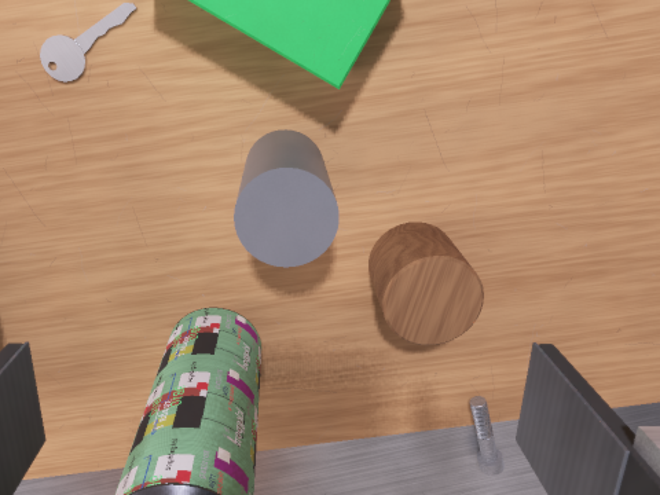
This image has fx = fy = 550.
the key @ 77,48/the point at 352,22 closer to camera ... The point at 352,22.
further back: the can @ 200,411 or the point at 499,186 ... The point at 499,186.
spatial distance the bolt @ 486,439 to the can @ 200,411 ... 0.197m.
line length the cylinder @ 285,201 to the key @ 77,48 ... 0.130m.
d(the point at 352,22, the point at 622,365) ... 0.266m.
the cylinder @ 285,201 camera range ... 0.206m.
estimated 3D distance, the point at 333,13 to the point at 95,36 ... 0.116m.
